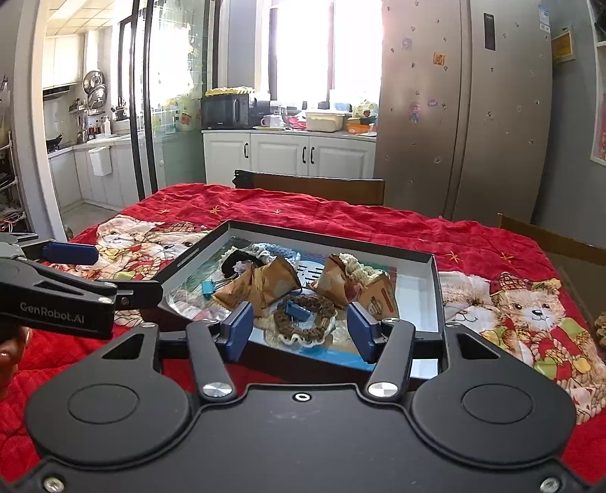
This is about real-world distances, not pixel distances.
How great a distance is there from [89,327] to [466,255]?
0.50m

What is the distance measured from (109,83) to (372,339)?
13.813 ft

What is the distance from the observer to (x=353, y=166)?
5.666ft

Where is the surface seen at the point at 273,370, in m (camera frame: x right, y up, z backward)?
(-0.025, -0.116, -0.230)

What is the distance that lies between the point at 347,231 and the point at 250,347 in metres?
0.31

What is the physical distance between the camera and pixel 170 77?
1718 millimetres

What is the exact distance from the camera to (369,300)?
0.28 meters

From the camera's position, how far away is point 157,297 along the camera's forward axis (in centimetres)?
16.6

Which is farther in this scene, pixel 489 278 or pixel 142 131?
pixel 142 131

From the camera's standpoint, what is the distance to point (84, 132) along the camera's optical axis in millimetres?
2670

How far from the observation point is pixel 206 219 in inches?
21.17

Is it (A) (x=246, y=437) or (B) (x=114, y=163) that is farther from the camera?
(B) (x=114, y=163)

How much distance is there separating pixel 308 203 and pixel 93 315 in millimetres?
518

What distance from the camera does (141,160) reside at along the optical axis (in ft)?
5.61

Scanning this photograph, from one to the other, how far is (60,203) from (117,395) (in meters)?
3.88

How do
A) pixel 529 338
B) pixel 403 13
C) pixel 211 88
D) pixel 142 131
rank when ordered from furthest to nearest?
1. pixel 211 88
2. pixel 142 131
3. pixel 403 13
4. pixel 529 338

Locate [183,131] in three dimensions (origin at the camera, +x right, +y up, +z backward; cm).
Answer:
(-93.0, 84.3, -198.1)

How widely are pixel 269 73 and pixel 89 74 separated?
8.685ft

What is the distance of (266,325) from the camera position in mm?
287

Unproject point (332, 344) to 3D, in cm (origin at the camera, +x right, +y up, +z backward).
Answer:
(3.1, -10.4, -26.5)

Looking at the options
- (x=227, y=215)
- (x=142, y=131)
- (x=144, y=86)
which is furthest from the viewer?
(x=142, y=131)

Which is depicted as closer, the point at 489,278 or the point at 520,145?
the point at 489,278

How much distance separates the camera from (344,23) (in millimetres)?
1704
